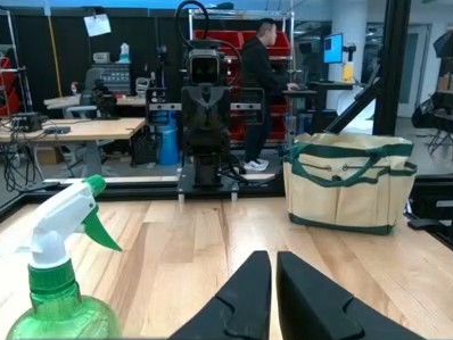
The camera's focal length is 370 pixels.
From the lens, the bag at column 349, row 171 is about 55.1 centimeters away.
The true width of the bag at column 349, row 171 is 19.7 centimeters.
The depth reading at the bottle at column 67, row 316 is 26.3 centimeters.
